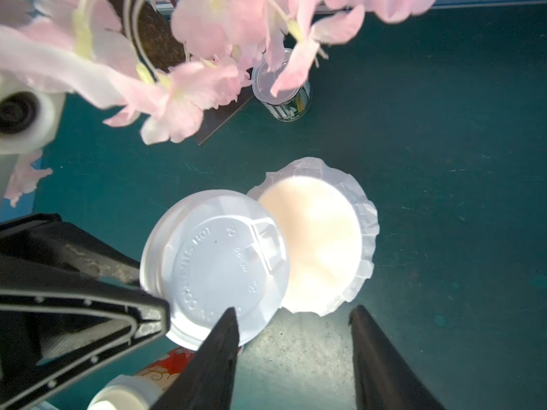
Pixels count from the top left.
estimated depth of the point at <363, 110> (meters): 0.325
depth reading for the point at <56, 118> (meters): 0.106
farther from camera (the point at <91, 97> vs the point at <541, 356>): point at <541, 356>
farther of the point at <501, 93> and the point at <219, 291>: point at <501, 93>
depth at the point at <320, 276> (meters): 0.171
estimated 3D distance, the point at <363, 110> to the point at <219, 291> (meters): 0.308
